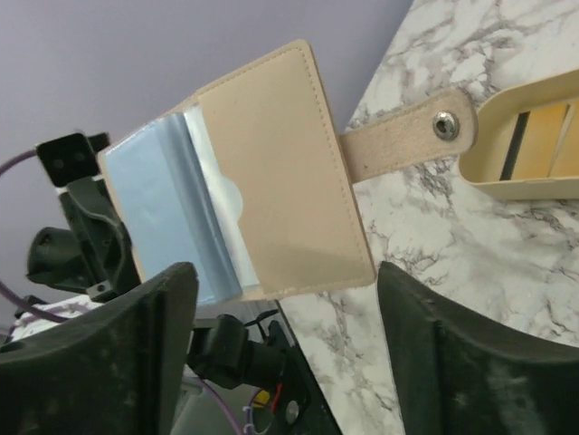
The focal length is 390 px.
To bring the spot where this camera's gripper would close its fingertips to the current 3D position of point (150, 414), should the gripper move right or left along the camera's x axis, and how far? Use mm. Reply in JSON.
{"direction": "left", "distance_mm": 35}

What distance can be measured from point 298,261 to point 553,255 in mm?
258

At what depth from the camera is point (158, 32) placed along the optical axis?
26.98 inches

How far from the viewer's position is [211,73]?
72.6 cm

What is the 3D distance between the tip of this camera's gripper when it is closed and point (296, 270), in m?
0.01

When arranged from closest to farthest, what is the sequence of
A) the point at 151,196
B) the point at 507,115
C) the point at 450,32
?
1. the point at 151,196
2. the point at 507,115
3. the point at 450,32

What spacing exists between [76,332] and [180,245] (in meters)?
0.11

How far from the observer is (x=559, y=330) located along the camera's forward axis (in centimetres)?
28.3

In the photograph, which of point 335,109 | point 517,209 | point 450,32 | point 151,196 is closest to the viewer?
point 151,196

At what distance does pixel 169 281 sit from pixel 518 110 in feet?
1.27

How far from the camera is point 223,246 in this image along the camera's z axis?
181 mm

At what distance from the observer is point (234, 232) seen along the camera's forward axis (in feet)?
0.57

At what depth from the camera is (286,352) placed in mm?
600

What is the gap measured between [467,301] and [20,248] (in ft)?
2.48

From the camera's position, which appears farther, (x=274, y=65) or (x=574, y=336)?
(x=574, y=336)

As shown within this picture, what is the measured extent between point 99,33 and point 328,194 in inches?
27.10

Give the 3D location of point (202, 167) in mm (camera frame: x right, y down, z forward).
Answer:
(-38, -22, 173)

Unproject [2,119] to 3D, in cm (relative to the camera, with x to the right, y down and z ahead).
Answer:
(-48.0, -16.4, 66.3)

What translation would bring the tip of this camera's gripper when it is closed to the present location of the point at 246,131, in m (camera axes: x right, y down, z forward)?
(-0.016, -0.053, 0.005)

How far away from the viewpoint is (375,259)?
51.3 cm

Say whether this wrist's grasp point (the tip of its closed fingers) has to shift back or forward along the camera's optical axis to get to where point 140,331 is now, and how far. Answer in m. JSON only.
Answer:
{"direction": "back", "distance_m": 0.051}

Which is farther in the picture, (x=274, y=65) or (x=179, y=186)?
(x=179, y=186)

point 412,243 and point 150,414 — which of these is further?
point 412,243

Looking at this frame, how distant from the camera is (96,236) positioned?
0.31 meters

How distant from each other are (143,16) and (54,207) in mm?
370

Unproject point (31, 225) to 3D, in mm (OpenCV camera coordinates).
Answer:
(-467, 14, 717)

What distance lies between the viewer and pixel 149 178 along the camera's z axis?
19.3cm
